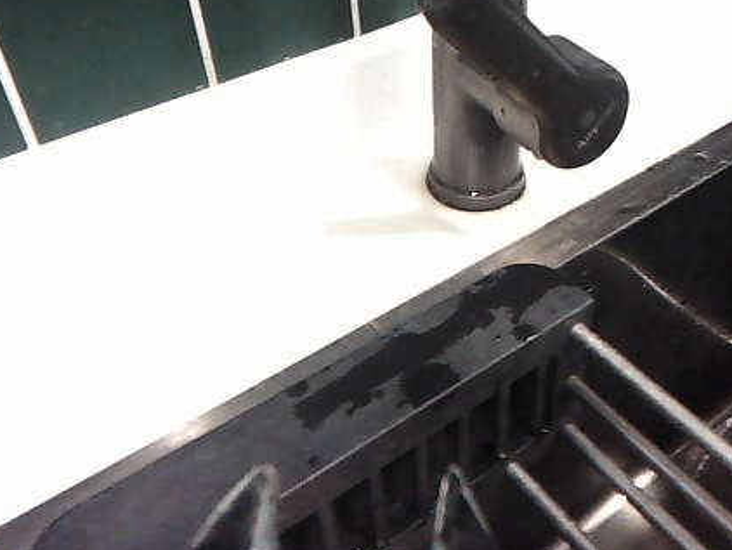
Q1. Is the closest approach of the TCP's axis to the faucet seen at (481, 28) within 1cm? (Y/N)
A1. N.

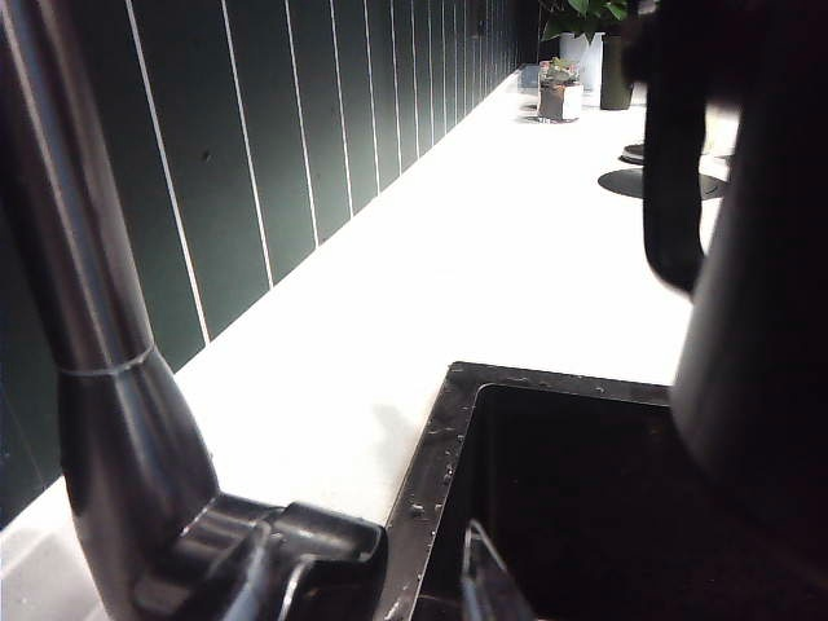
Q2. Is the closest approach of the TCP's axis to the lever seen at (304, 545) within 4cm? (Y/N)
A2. N.

